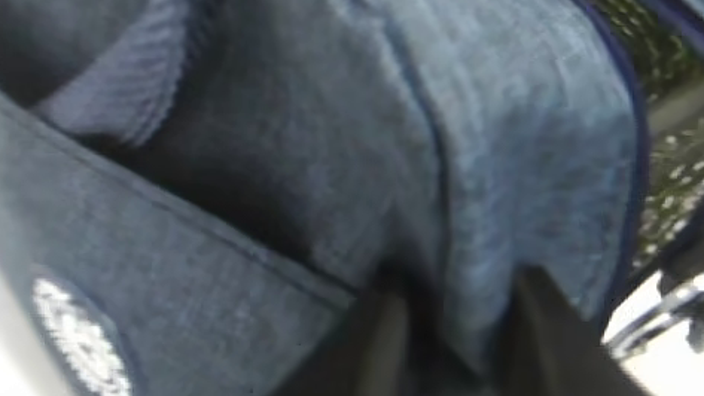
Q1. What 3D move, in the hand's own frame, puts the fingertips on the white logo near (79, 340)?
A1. left by 8.2 cm, down by 2.9 cm, forward by 3.2 cm

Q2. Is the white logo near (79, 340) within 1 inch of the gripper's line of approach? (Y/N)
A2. N

